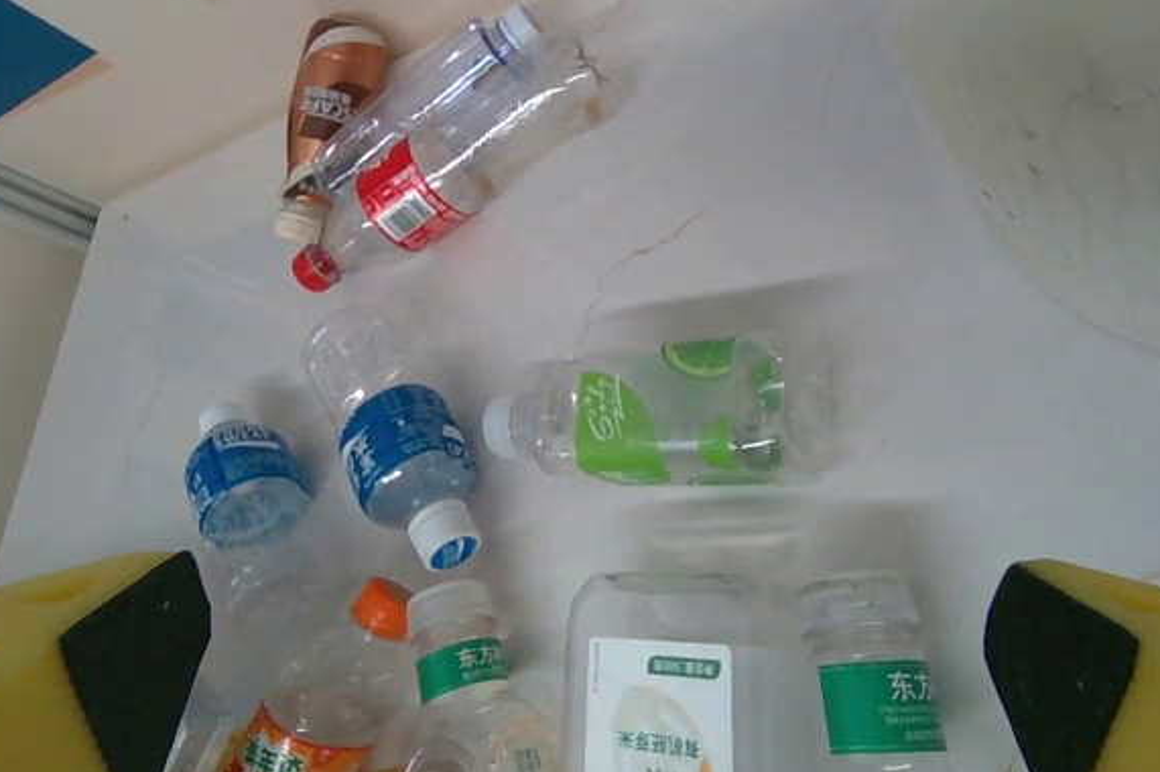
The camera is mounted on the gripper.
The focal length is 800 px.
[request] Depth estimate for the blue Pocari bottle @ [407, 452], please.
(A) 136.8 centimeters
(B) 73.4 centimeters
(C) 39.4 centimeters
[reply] (C)
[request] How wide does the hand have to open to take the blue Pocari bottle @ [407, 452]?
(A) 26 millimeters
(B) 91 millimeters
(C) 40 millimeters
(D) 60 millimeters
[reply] (D)
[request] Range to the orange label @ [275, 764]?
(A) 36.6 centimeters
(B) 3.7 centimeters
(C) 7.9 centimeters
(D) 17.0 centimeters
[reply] (A)
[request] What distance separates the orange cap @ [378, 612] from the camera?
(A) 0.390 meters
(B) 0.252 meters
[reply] (A)
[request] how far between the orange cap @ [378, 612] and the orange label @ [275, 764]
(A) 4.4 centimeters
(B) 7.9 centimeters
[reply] (B)
